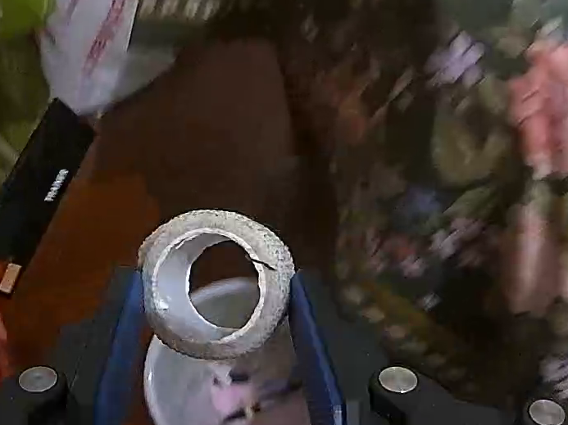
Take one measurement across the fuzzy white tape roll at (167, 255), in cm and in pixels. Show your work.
Actual size: about 4.0 cm
Opposite edges: (216, 210), (216, 360)
Apparent size = 360 - 210 = 150 px
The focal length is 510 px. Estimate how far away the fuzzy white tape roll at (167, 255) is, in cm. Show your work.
Depth = focal length * actual size / apparent size = 510 * 4.0 / 150 = 13.6 cm
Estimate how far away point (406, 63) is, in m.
0.230
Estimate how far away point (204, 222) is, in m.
0.133
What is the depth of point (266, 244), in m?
0.128
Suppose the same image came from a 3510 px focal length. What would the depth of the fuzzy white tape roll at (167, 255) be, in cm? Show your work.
Depth = focal length * actual size / apparent size = 3510 * 4.0 / 150 = 93.6 cm
